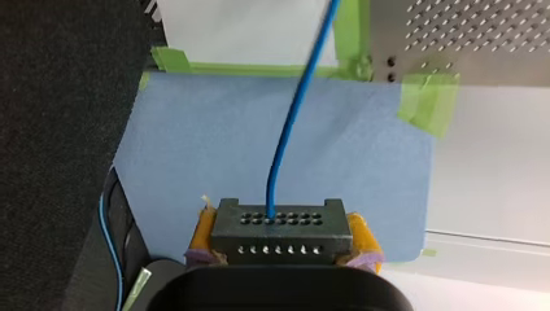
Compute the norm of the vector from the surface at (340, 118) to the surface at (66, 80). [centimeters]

Best guess: 45.7 cm.

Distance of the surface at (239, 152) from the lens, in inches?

About 31.1 in.

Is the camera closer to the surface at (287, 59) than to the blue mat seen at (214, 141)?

Yes.

